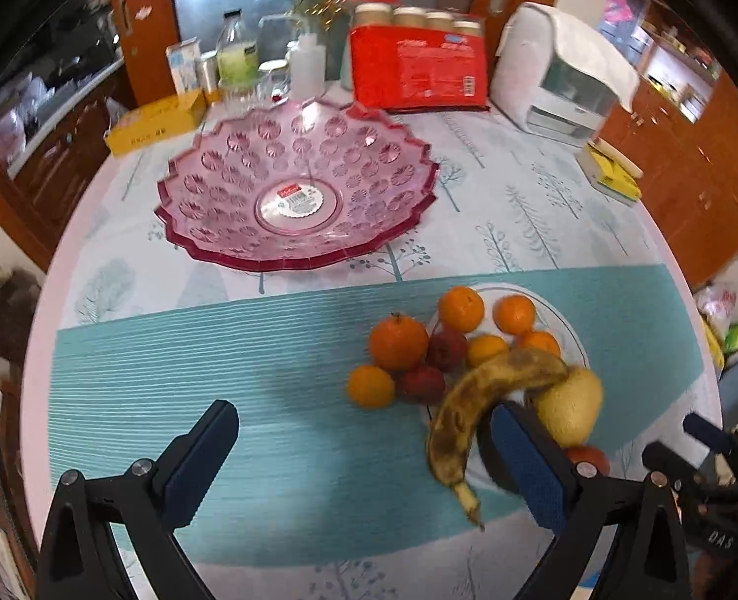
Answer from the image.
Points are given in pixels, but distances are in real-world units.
Between the spot at <230, 495> and the spot at <156, 311>, the distance is 184 mm.
The distance between the lens and the spot at <453, 264> is 303 mm.
The spot at <469, 381> appears at a camera distance of 209 mm.
